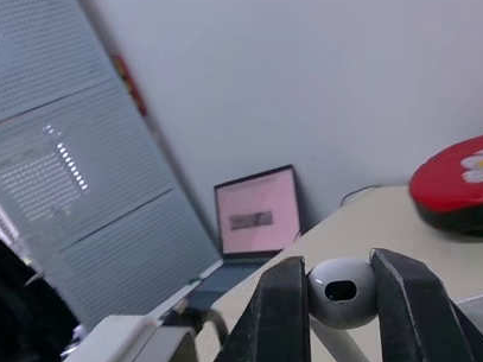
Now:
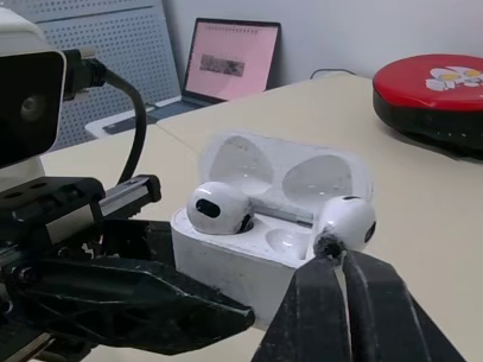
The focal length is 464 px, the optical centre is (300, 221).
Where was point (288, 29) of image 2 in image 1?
[302, 166]
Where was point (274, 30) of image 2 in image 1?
[288, 172]
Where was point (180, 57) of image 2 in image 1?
[210, 225]
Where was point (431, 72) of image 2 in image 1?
[463, 165]
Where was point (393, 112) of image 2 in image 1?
[444, 218]
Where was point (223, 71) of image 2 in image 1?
[254, 225]
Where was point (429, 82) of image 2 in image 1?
[467, 176]
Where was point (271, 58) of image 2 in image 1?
[295, 199]
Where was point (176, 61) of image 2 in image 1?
[206, 229]
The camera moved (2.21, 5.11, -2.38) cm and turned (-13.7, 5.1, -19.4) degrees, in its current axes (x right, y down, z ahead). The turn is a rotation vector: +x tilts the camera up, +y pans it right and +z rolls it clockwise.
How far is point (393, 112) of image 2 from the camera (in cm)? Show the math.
Match in image 1: (444, 218)
Lens distortion: small
With the camera's turn undone = (444, 218) rotated by (13.7, -5.1, 19.4) degrees = (414, 150)
Disparity in y = 150 - 112 = 38 px
Pixels from centre = 150 - 221 = -71 px
Depth = (focal length * move down - pixels from centre * move ahead) / disparity = (464 * 5.11 - (-71) * (-2.38)) / 38 = (2371.04 - 168.98) / 38 = 2202.06 / 38 = 57.9 cm
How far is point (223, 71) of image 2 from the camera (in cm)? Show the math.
Match in image 1: (254, 225)
Lens distortion: small
With the camera's turn undone = (254, 225) rotated by (13.7, -5.1, 19.4) degrees = (231, 90)
Disparity in y = 90 - 71 = 19 px
Pixels from centre = 90 - 221 = -131 px
Depth = (focal length * move down - pixels from centre * move ahead) / disparity = (464 * 5.11 - (-131) * (-2.38)) / 19 = (2371.04 - 311.78) / 19 = 2059.26 / 19 = 108.4 cm
